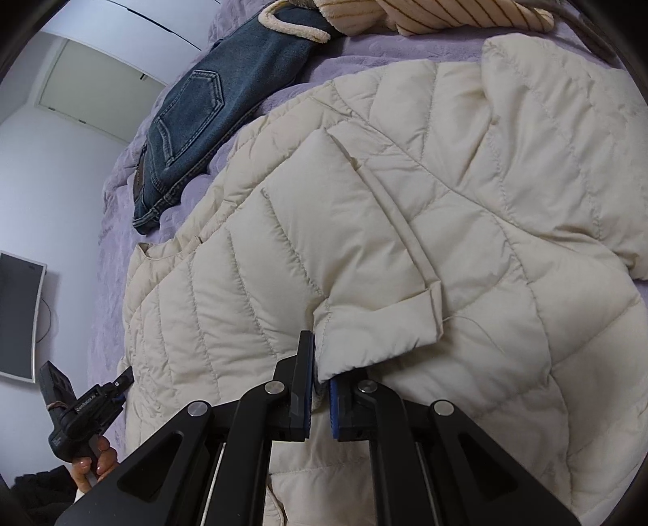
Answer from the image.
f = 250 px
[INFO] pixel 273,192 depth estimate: 0.130 m
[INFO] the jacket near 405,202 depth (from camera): 0.108 m
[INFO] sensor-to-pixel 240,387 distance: 0.124 m
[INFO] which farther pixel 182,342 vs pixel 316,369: Pixel 182,342
